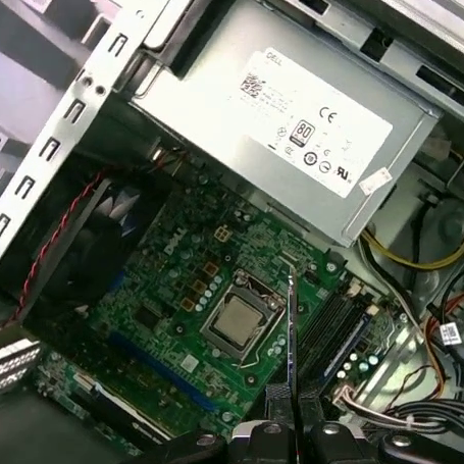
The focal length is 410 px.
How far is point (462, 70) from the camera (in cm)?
17.7
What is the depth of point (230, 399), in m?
0.347
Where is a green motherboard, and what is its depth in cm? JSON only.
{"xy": [185, 341], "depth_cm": 34.9}
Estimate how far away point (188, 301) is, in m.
0.342
